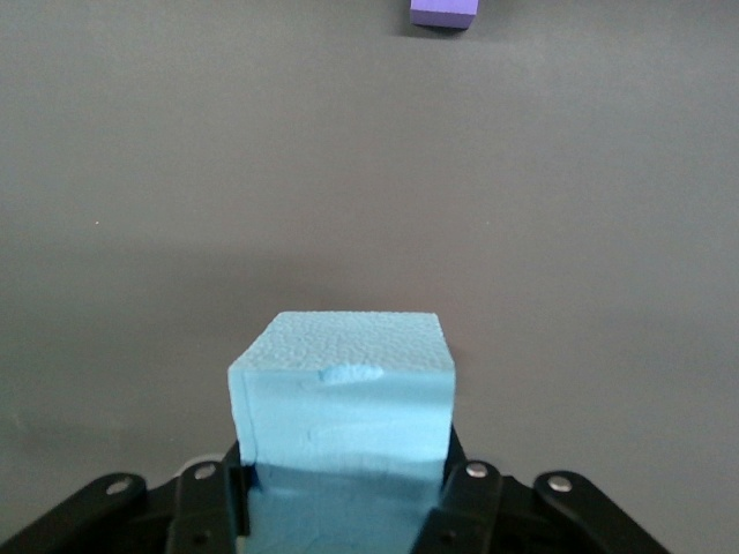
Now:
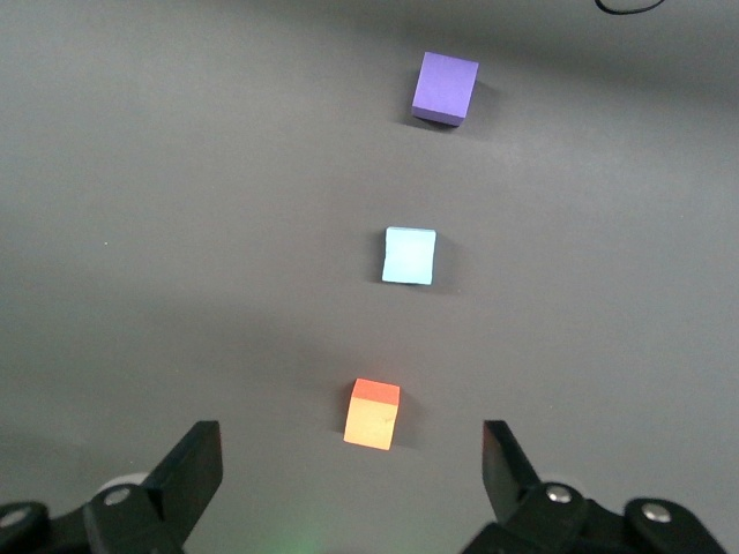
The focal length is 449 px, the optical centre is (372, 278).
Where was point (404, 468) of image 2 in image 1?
hidden
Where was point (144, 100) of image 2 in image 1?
[102, 53]
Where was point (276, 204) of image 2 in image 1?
[271, 153]
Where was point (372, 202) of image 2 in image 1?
[378, 135]
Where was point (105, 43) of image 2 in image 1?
out of view
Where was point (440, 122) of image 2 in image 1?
[445, 27]
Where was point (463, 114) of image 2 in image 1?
[473, 11]
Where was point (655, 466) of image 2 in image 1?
[717, 383]
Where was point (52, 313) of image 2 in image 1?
[59, 304]
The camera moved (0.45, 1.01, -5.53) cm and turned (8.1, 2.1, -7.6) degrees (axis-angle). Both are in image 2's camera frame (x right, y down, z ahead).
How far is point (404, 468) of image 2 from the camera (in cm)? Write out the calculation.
In image 1: hidden, so can't triangulate
Depth: about 63.3 cm
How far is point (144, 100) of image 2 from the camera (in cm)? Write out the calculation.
In image 1: (102, 53)
Lens distortion: small
Corrected for the turn = (102, 53) rotated by (-8.1, -2.1, 7.6) degrees = (124, 91)
Shift in x = 124 - 144 = -20 px
Pixels from centre = 124 - 372 = -248 px
Depth = (focal length * move right - pixels from centre * move ahead) / shift = (449 * 0.45 - (-248) * (-5.53)) / (-20) = (202.05 - 1371.44) / (-20) = -1169.39 / (-20) = 58.5 cm
